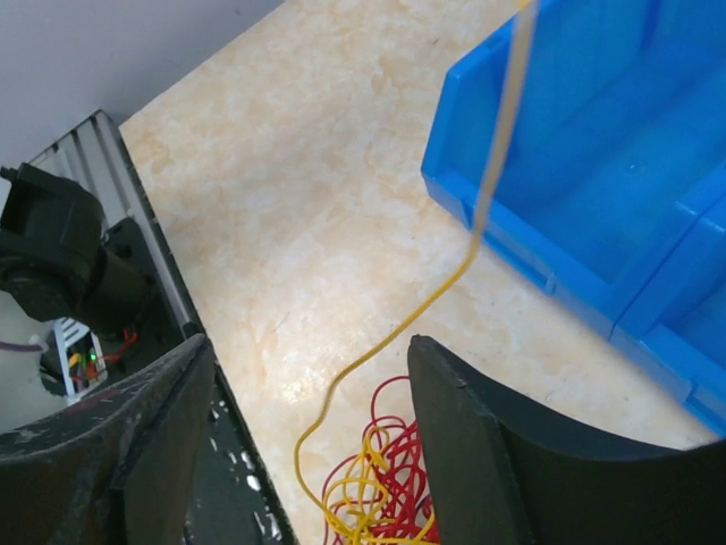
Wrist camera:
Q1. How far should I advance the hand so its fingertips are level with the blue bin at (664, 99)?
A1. 23.8 centimetres

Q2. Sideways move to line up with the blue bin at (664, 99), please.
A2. right: 24.6 centimetres

